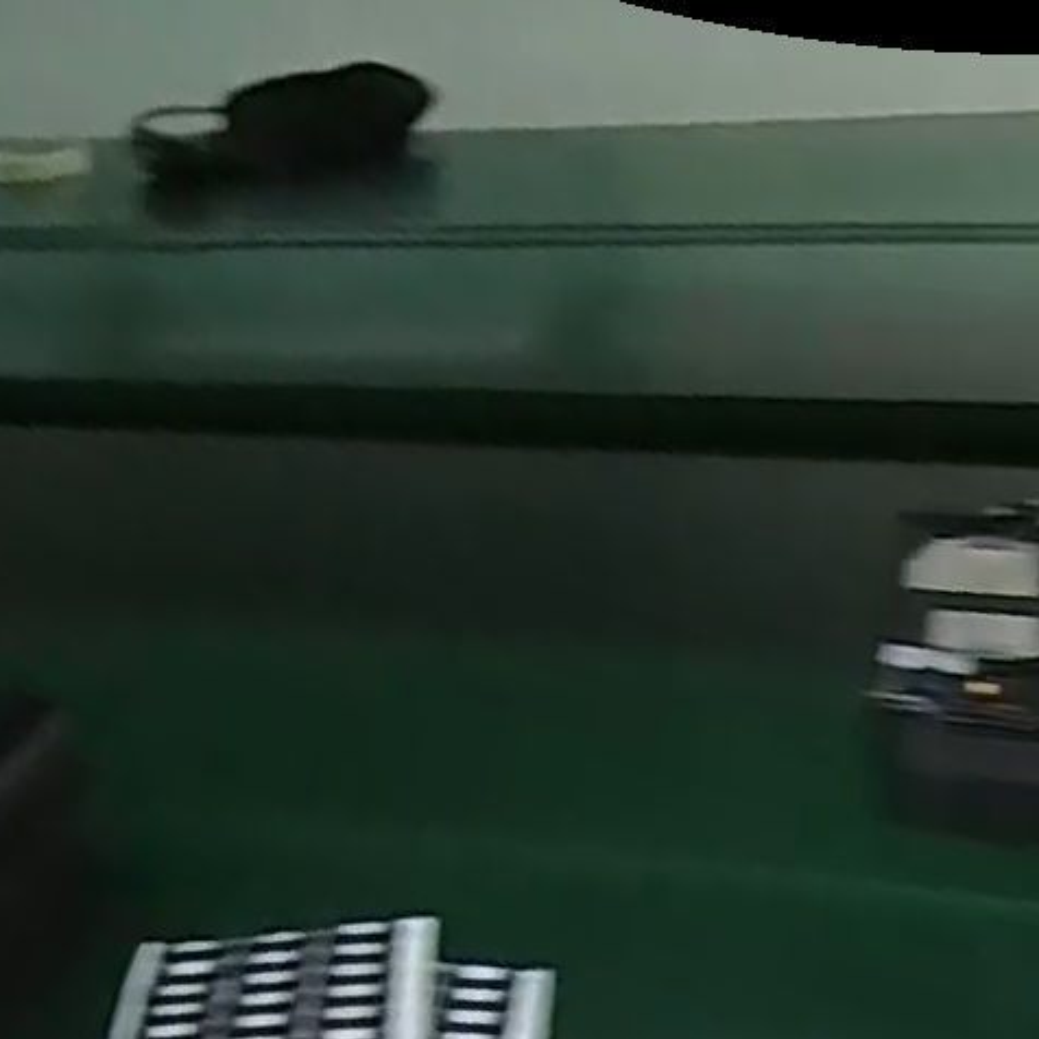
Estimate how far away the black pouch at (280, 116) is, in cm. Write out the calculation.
Edge pixels: (132, 151), (434, 101)
True span ≈ 27.5 cm
Apparent span = √((434 − 132)² + (151 − 101)²) = 306 px
Focal length ≈ 1390 px
Distance = focal length × true span / apparent span = 1390 × 27.5 / 306 = 124.9 cm
